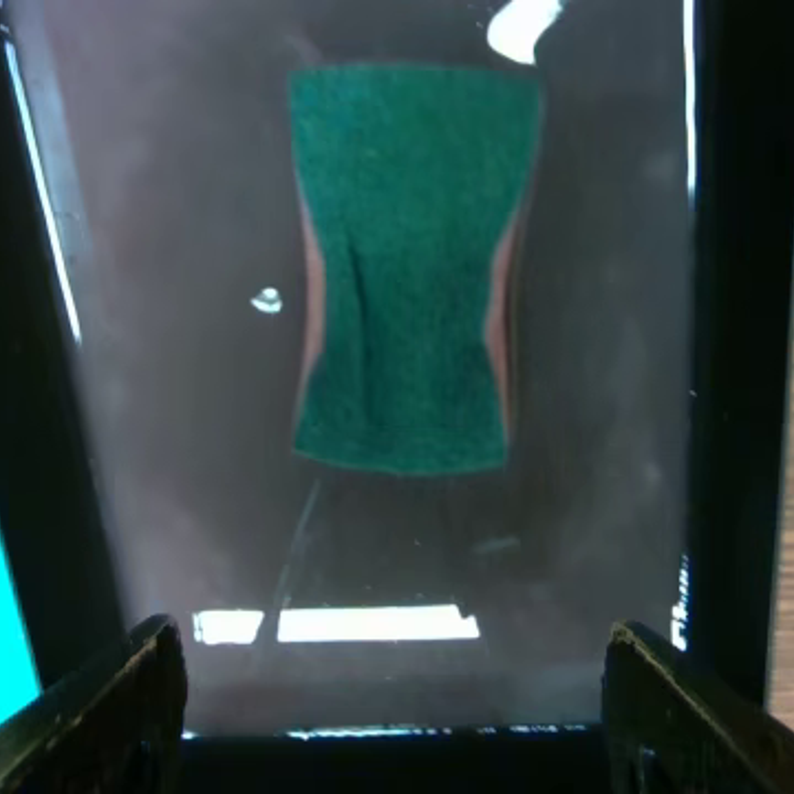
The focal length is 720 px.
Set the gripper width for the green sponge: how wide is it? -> 48 mm
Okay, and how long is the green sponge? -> 92 mm
